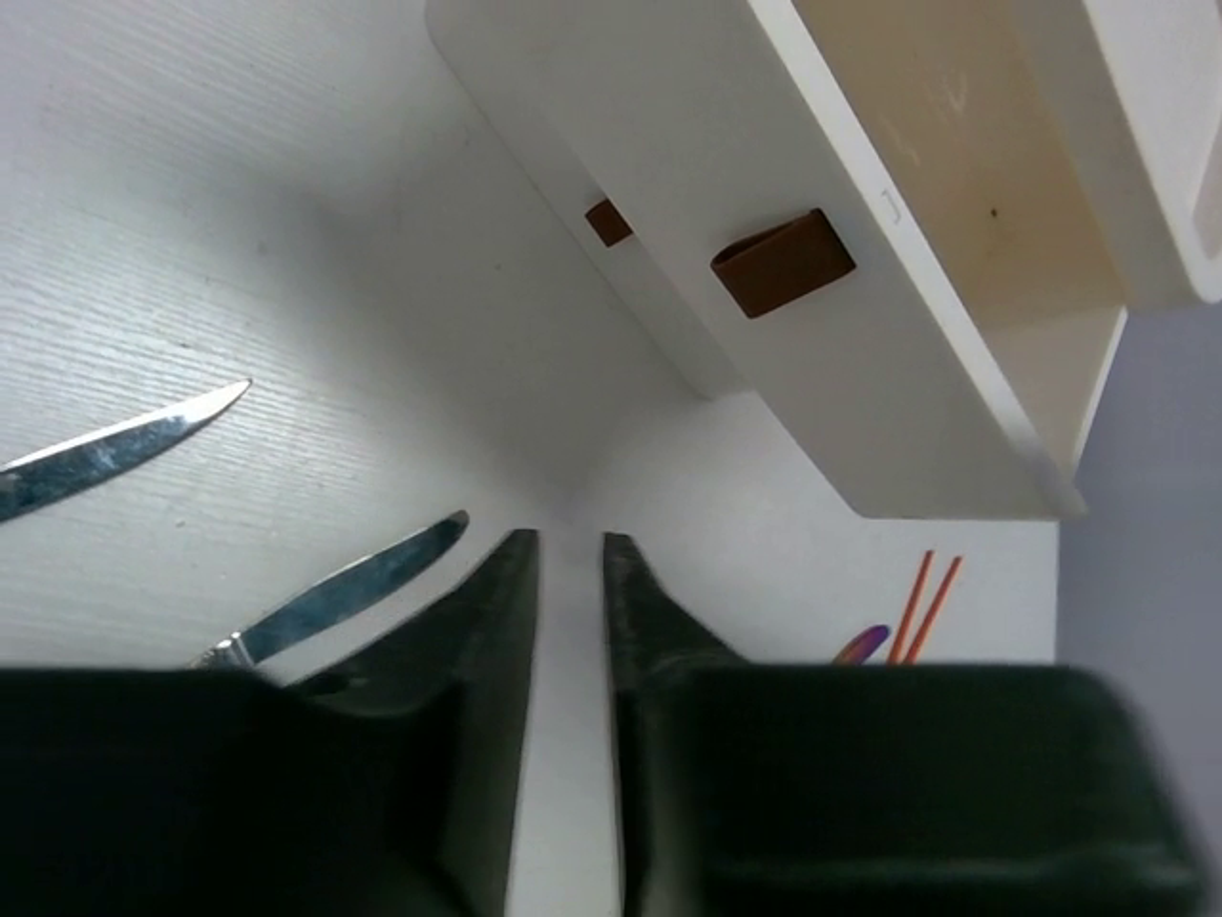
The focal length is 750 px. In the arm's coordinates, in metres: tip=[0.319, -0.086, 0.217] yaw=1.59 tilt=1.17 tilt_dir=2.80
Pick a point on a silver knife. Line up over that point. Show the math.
Silver knife: at (73, 467)
Going straight down, the gripper lands at: (271, 564)
Error right in the image ≈ -0.070 m
Error up in the image ≈ 0.033 m
Image right, in the arm's axes = (cos(yaw), sin(yaw)) = (cos(1.59), sin(1.59)) = (-0.019, 1.000)
Image up, in the arm's axes = (-sin(yaw), cos(yaw)) = (-1.000, -0.019)
Move = error right · image right + error up · image up = -0.070 · (-0.019, 1.000) + 0.033 · (-1.000, -0.019) = (-0.032, -0.071) m
New position = tip + move = (0.319, -0.086) + (-0.032, -0.071) = (0.287, -0.157) m
Length of the move = √((-0.032)² + (-0.071)²) = 0.078 m
Lined up before the move (within 0.02 m)? 0.078 ≥ 0.02, so no
